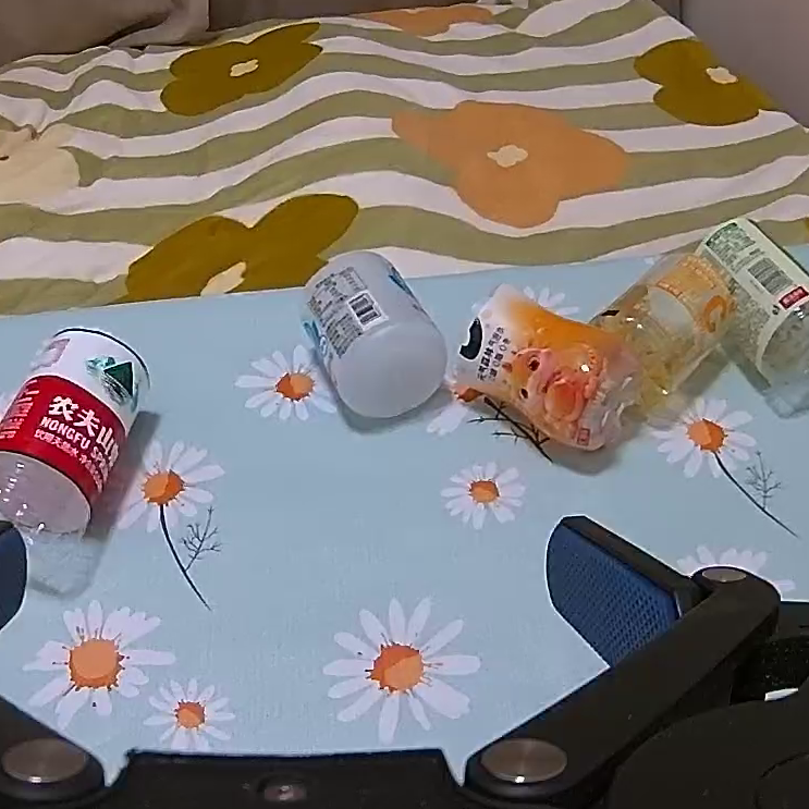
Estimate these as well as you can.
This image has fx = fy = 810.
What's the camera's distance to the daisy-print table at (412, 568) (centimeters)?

36.1 centimeters

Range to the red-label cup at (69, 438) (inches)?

14.8 inches

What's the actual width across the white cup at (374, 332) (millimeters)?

59 millimeters

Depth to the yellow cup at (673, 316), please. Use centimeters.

38.7 centimeters

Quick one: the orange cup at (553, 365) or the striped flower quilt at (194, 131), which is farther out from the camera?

the striped flower quilt

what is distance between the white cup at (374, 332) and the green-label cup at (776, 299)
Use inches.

8.9 inches

